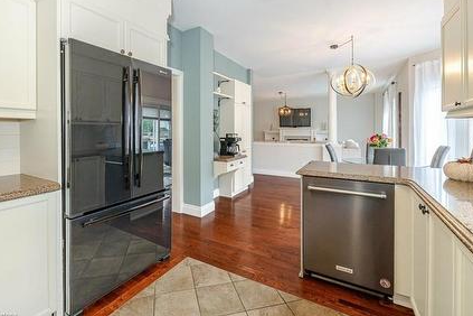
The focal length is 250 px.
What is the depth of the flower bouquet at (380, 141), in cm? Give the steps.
Edge pixels: (367, 139), (391, 141)
Actual size ≈ 36.6 cm
Size in pixels = √((391 − 367)² + (141 − 139)²) = 24 px
Depth = focal length × actual size ÷ size in pixels = 250 × 36.6 ÷ 24 = 381.2 cm
